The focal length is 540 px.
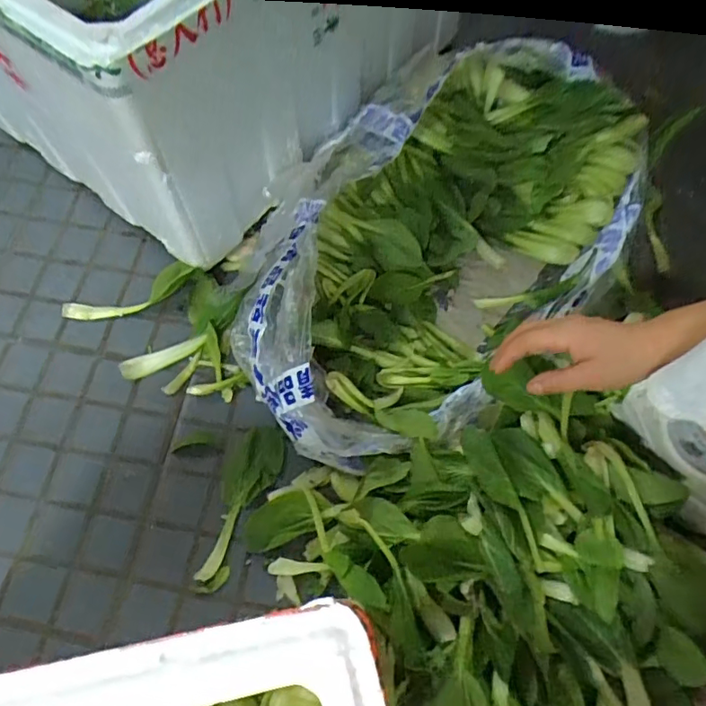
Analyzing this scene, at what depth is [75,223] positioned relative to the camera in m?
0.73

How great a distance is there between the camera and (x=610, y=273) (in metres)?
0.60

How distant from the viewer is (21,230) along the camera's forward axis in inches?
28.55

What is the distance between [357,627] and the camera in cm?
26.3

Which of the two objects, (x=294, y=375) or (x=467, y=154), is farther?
(x=467, y=154)

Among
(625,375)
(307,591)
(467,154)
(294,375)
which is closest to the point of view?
(625,375)

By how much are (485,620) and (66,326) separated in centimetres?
57.9

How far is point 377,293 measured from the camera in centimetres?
65.3

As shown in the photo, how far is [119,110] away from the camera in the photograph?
0.44 m

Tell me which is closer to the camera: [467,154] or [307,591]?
[307,591]

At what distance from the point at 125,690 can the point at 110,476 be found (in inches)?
15.45

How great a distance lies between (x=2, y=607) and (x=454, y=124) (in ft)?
2.33

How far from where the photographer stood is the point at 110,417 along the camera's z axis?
0.63 m

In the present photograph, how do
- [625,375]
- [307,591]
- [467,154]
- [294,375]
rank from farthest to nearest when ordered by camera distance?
[467,154] > [307,591] > [294,375] > [625,375]

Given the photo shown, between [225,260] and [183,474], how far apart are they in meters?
0.27

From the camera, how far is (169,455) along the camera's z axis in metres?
0.62

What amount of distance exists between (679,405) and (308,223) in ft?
1.16

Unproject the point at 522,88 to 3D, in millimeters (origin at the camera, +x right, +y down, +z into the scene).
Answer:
(186, -291, 592)

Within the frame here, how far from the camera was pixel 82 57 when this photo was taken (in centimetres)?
41.4

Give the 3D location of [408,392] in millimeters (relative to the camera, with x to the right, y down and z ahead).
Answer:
(63, 46, 614)

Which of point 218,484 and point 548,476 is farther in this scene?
point 218,484

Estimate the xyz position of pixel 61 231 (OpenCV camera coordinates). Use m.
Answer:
(-0.398, -0.166, 0.735)

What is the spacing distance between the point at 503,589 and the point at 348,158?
1.616 feet
